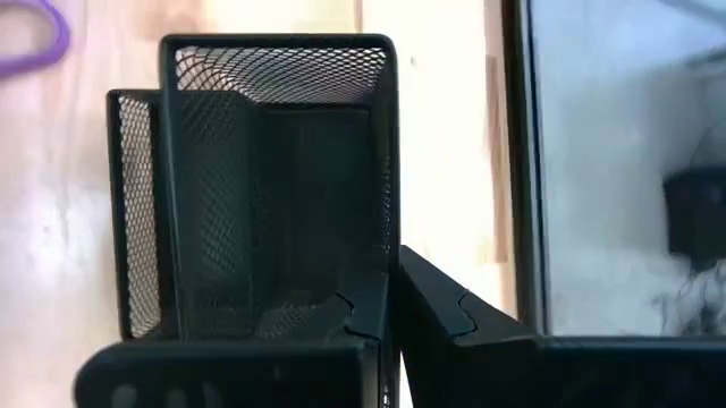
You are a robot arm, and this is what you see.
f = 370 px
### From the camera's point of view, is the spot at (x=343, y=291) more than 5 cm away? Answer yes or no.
Yes

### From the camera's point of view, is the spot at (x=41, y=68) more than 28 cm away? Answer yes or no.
No

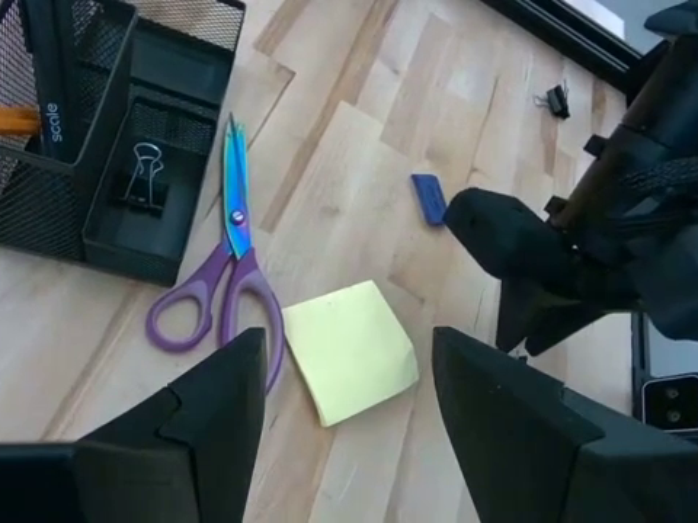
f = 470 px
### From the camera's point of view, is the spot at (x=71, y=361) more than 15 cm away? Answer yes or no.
Yes

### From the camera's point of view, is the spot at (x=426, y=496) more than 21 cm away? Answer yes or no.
Yes

